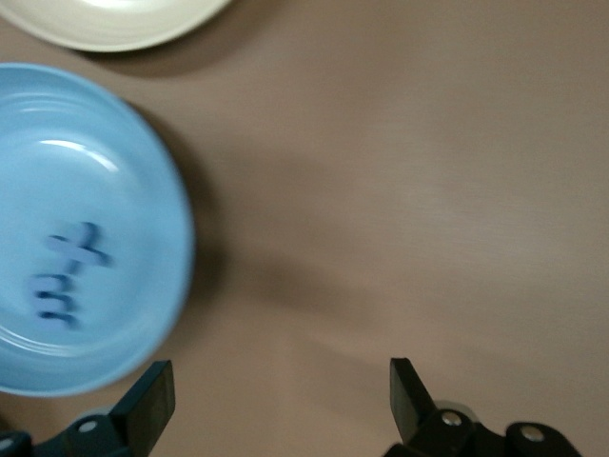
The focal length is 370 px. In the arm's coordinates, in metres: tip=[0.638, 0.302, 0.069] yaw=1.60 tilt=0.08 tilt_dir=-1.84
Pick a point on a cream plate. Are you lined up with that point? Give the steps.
Cream plate: pixel (100, 26)
Spot straight below the gripper: (296, 315)
Offset right in the picture ≈ -0.108 m
Offset up in the picture ≈ 0.172 m
Picture right, in the arm's axes = (cos(yaw), sin(yaw)) = (cos(1.60), sin(1.60)) = (-0.029, 1.000)
Picture up, in the arm's axes = (-sin(yaw), cos(yaw)) = (-1.000, -0.029)
Move = offset right · picture right + offset up · picture up = -0.108 · (-0.029, 1.000) + 0.172 · (-1.000, -0.029) = (-0.169, -0.113) m
New position = tip + move = (0.638, 0.302) + (-0.169, -0.113) = (0.469, 0.189) m
Length of the move = √((-0.169)² + (-0.113)²) = 0.203 m
Lined up (within 0.02 m)? 0.203 ≥ 0.02, so no
